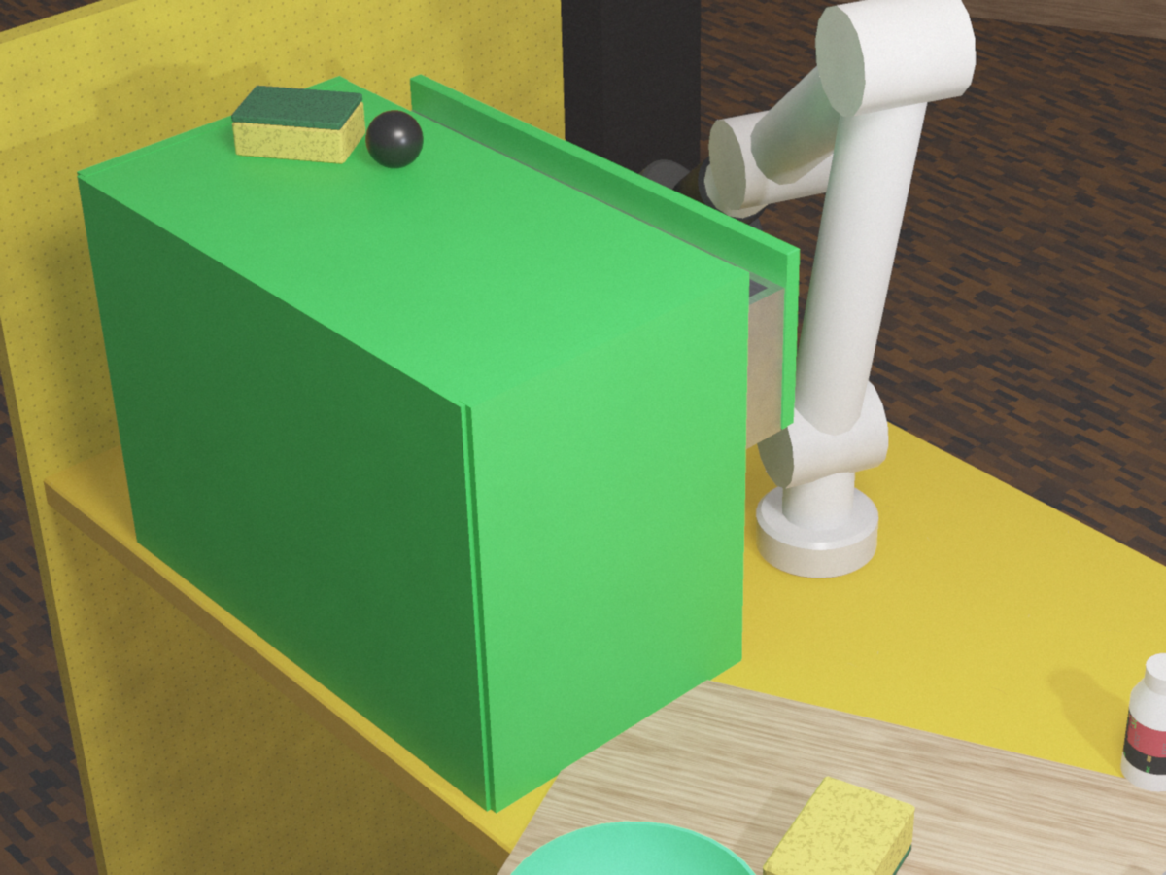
- How far is the ball located at <394, 139> from me, looking through this camera in feet? Answer in JSON.
- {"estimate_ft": 5.3}
- Please tell me the depth of the point at <696, 495> as seen from the camera. Answer in feet. Answer in JSON.
- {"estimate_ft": 5.1}
- What is the range offset of the point at <88, 765> behind the point at <250, 393> in feet? Answer in JSON.
- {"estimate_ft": 1.7}
- Does the sponge located at <298, 124> lie beyond 8.4 feet of the camera? Answer in JSON.
- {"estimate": false}
- Distance between the point at <420, 376> and the sponge located at <298, 124> please
Answer in feet. Answer in JSON.
- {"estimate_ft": 1.1}
- Estimate how far from the lens the point at <870, 552> is. Answer in feet. Answer in JSON.
- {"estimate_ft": 5.8}
- hey which is further back, the point at <257, 679> or the point at <420, 376>
Answer in JSON.
- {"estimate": "point at <257, 679>"}
- Please compute the straight-line distance between the ball located at <394, 139> and the point at <624, 590>. Answer in feet. Answer in JSON.
- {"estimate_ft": 1.2}
